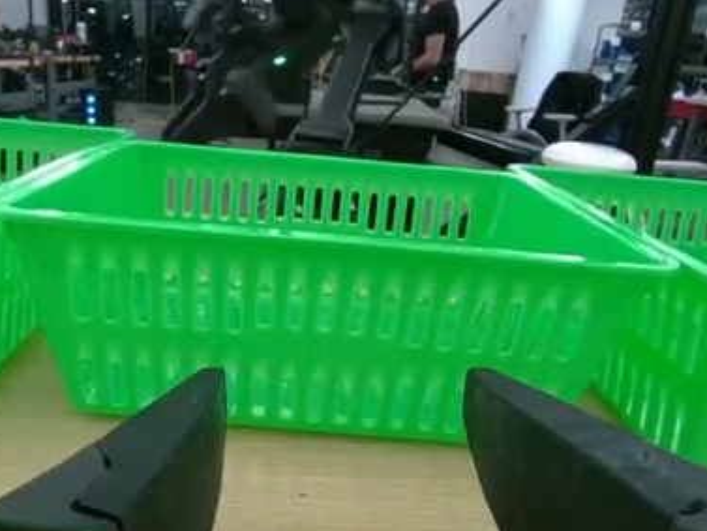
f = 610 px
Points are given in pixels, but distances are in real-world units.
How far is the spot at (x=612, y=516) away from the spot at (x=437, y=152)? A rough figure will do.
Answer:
123 centimetres
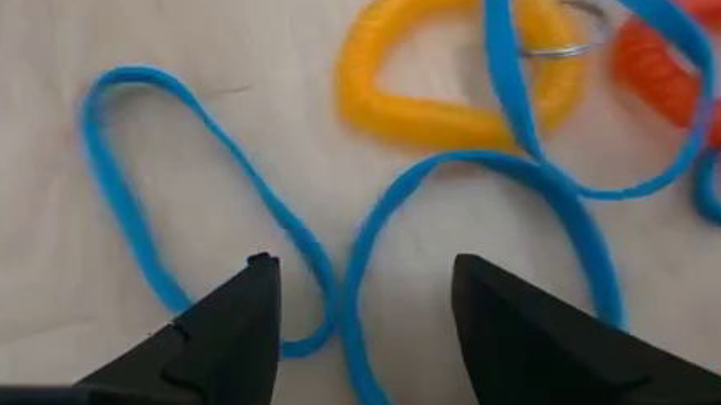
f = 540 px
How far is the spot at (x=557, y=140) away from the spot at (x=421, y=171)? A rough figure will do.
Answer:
3 centimetres
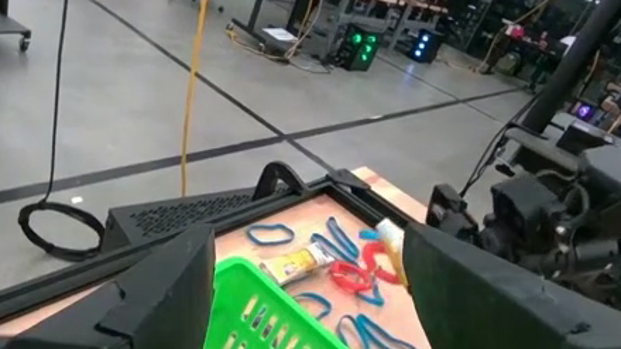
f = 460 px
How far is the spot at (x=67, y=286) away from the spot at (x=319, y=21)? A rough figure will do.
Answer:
460 centimetres
